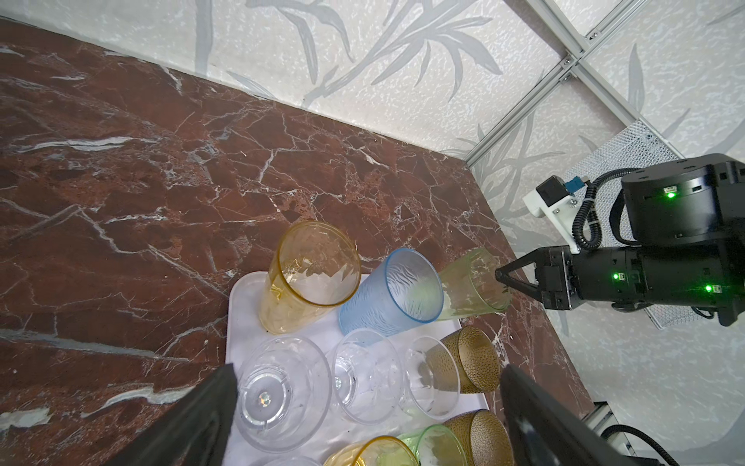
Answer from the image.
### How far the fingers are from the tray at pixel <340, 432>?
Approximately 27.7cm.

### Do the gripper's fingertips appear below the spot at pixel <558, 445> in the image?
No.

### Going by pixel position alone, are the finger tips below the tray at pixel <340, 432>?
No.

